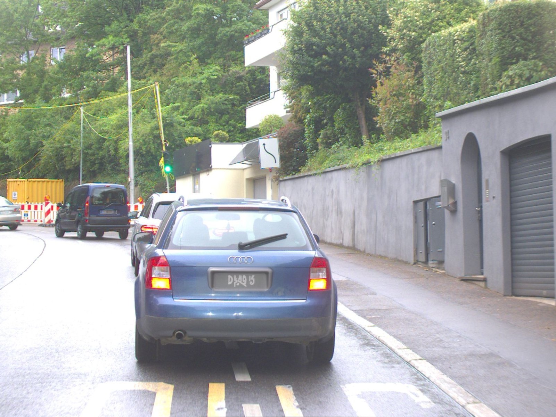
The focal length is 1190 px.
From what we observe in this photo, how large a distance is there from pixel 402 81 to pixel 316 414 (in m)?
19.3

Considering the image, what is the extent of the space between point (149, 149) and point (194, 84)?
6276 mm

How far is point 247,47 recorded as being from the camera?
201 feet

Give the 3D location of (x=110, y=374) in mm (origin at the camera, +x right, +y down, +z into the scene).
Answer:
(-1392, 1366, 9893)

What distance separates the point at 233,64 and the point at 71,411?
5310 cm

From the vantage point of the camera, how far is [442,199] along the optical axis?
67.5ft

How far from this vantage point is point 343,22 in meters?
30.2

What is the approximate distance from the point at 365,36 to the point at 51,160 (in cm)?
3855

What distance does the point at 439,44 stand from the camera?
78.4ft

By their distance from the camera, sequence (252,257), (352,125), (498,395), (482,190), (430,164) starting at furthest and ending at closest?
(352,125) > (430,164) > (482,190) > (252,257) > (498,395)

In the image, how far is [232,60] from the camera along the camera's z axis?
6013 cm

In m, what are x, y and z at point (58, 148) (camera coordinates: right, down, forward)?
(-11.96, -3.25, 64.78)

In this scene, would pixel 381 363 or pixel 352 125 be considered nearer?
pixel 381 363

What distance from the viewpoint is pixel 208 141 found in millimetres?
50391

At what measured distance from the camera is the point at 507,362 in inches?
411

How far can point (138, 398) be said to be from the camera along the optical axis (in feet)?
29.1

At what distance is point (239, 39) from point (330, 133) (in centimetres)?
2791

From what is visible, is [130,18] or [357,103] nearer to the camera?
[357,103]

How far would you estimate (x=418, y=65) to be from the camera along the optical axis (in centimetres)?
2715

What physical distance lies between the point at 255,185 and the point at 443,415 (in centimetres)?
3828

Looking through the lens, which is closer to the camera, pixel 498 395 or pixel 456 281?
pixel 498 395

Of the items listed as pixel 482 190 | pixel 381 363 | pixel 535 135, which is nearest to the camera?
pixel 381 363

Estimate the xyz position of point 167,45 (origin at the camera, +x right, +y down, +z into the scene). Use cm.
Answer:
(-618, -903, 6639)
